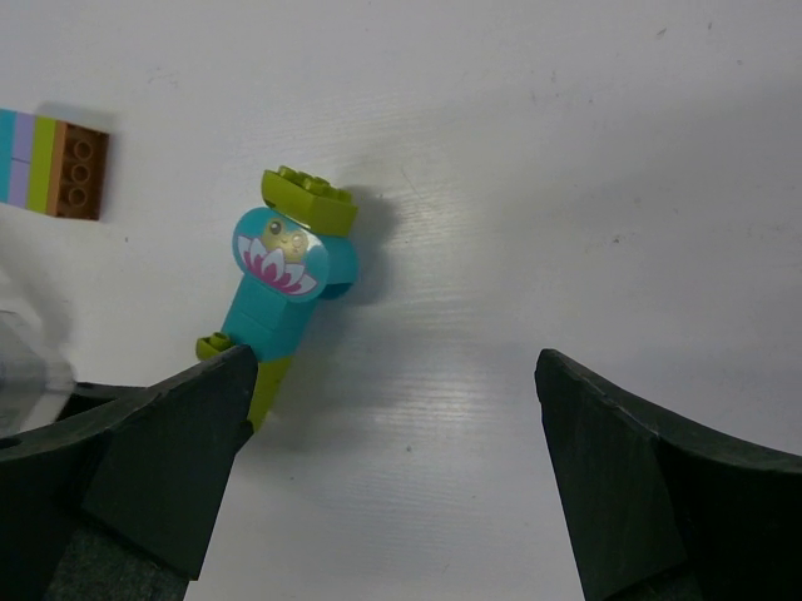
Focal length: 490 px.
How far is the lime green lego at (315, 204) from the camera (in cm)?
24.5
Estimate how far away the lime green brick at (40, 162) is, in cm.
32.3
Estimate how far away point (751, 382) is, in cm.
22.7
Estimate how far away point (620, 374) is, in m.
0.244
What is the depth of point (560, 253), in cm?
24.9
